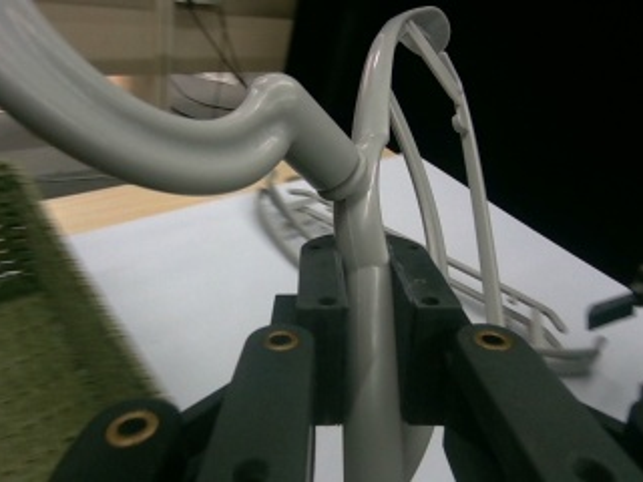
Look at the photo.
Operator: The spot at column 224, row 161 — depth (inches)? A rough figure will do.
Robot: 3 in
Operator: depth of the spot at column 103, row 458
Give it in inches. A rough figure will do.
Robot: 2 in
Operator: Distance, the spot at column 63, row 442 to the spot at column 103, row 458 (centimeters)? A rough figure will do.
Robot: 29 cm
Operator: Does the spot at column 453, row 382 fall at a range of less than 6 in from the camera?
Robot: yes
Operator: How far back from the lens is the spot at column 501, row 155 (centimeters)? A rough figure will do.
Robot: 117 cm
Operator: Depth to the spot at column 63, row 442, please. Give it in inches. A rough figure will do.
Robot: 11 in
